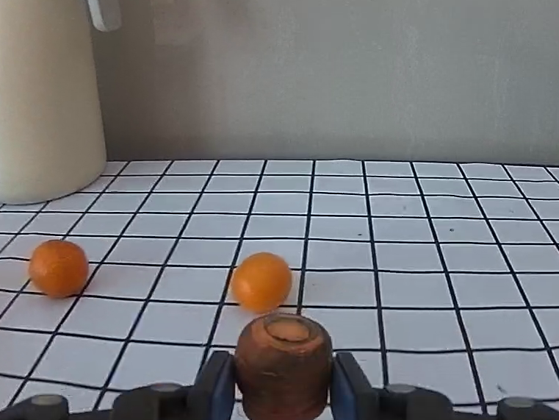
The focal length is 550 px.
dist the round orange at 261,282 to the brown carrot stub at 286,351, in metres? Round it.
0.17

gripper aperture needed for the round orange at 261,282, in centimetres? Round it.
3

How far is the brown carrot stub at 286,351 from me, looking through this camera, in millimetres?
131

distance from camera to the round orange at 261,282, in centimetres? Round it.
30

